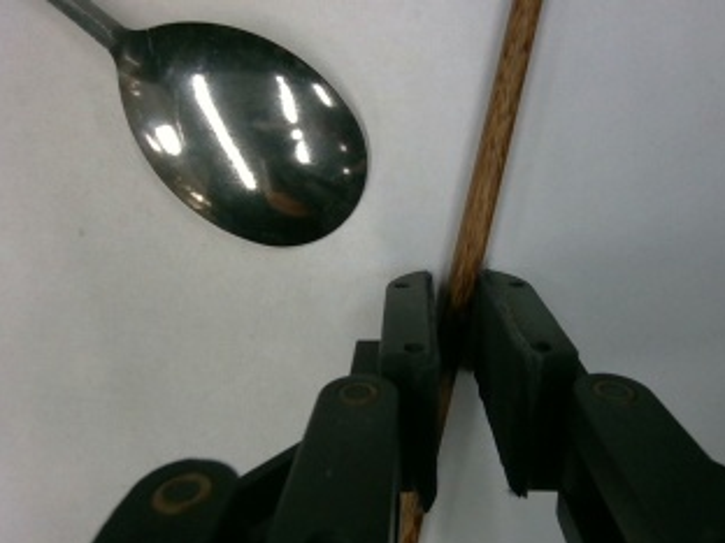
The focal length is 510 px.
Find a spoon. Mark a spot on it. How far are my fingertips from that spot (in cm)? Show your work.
Where the fingertips would meet: pixel (456, 312), depth ≈ 11.4 cm
Spoon: pixel (247, 133), depth ≈ 10.2 cm
Ahead = object depth − fingertip depth = 10.2 − 11.4 = -1.2 cm
Right of the fingertips ≈ -4.3 cm
Down from the fingertips ≈ -3.7 cm
Distance = √(ahead² + right² + down²) = √((-1.2)² + (-4.3)² + (-3.7)²) = 5.8 cm
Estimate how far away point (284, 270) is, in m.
0.110
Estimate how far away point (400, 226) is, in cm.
10.7
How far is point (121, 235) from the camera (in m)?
0.110
